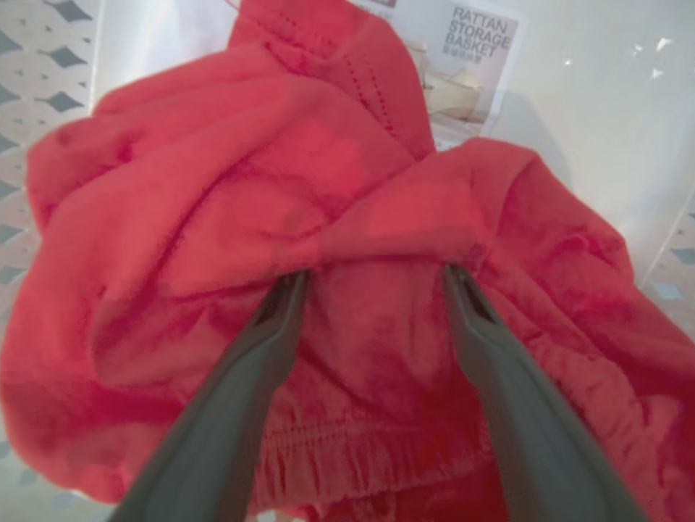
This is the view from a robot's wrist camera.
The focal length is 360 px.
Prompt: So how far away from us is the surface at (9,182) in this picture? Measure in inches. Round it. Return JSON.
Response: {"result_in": 5}

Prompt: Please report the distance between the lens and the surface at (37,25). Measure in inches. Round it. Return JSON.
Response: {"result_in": 4}

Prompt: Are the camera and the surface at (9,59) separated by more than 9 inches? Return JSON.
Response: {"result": false}

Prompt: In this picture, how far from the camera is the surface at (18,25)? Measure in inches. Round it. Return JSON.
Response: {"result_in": 4}

